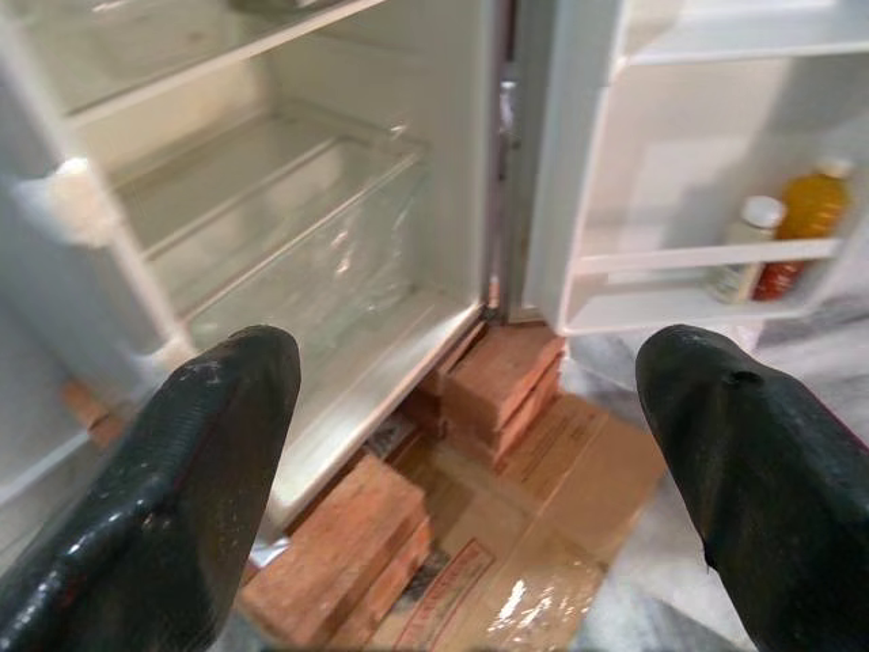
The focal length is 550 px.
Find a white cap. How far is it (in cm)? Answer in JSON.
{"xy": [762, 211], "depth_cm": 62.4}
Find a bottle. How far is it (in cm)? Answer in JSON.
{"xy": [731, 281], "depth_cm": 70.9}
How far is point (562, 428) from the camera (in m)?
0.938
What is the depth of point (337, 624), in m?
0.595
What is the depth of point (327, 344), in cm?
68.9
